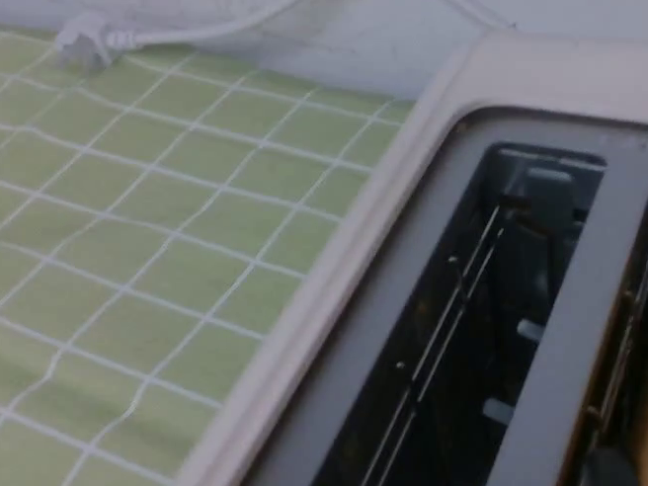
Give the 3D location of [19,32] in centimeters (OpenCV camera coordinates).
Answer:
(-21.5, -15.0, 69.8)

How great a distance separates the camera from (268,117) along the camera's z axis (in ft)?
1.838

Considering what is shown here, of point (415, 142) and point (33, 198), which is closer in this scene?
point (415, 142)

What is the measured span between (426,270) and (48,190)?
0.389 m

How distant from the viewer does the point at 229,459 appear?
17.8 centimetres

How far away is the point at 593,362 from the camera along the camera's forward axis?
17.2cm

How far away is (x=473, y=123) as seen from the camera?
0.244 m

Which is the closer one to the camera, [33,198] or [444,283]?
[444,283]

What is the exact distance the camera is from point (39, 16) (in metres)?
0.700

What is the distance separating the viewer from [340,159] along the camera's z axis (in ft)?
1.692

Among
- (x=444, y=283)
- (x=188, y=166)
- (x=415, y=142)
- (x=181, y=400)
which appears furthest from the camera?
(x=188, y=166)

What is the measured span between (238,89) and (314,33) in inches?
2.45

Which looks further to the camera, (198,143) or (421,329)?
(198,143)

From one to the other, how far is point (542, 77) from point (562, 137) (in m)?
0.026

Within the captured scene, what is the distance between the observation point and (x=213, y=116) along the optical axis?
1.876 feet

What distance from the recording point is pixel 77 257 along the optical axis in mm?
500

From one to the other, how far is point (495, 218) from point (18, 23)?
57.9cm

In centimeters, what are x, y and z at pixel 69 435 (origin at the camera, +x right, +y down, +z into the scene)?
(-11.1, 8.5, 41.3)

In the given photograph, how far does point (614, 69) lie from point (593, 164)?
0.038 meters

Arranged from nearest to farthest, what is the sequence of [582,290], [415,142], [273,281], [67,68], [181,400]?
1. [582,290]
2. [415,142]
3. [181,400]
4. [273,281]
5. [67,68]

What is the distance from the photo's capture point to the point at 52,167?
0.565 metres

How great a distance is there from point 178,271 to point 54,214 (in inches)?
3.82

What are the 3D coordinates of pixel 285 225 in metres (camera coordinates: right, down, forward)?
(-0.020, -0.009, 0.484)
